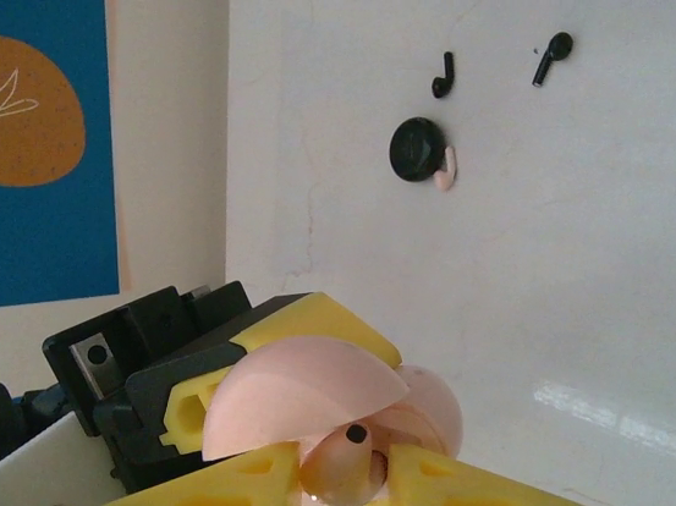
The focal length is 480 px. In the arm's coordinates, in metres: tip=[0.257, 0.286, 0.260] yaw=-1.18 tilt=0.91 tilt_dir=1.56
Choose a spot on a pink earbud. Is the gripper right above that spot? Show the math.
Pink earbud: at (350, 471)
Where the gripper would land: (347, 465)
Gap right in the picture ≈ 0.007 m
Gap up in the picture ≈ 0.004 m
Picture right, in the arm's axes = (cos(yaw), sin(yaw)) = (cos(-1.18), sin(-1.18)) = (0.381, -0.925)
Picture up, in the arm's axes = (-sin(yaw), cos(yaw)) = (0.925, 0.381)
Move = gap right × picture right + gap up × picture up = 0.007 × (0.381, -0.925) + 0.004 × (0.925, 0.381) = (0.006, -0.005) m
Goal = tip + move = (0.257, 0.286) + (0.006, -0.005) = (0.263, 0.281) m
Distance to move = √(0.006² + (-0.005)²) = 0.008 m
Lined up (within 0.02 m)? 0.008 < 0.02, so yes
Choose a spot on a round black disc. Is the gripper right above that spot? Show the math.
Round black disc: at (417, 149)
Where the gripper would land: (347, 465)
Gap right in the picture ≈ -0.187 m (measured in the arm's xy plane; from this camera angle, the point appears right of the landing spot)
Gap up in the picture ≈ 0.102 m
Picture right, in the arm's axes = (cos(yaw), sin(yaw)) = (cos(-1.18), sin(-1.18)) = (0.381, -0.925)
Picture up, in the arm's axes = (-sin(yaw), cos(yaw)) = (0.925, 0.381)
Move = gap right × picture right + gap up × picture up = -0.187 × (0.381, -0.925) + 0.102 × (0.925, 0.381) = (0.023, 0.212) m
Goal = tip + move = (0.257, 0.286) + (0.023, 0.212) = (0.280, 0.498) m
Distance to move = √(0.023² + 0.212²) = 0.213 m
Lined up (within 0.02 m)? 0.213 ≥ 0.02, so no
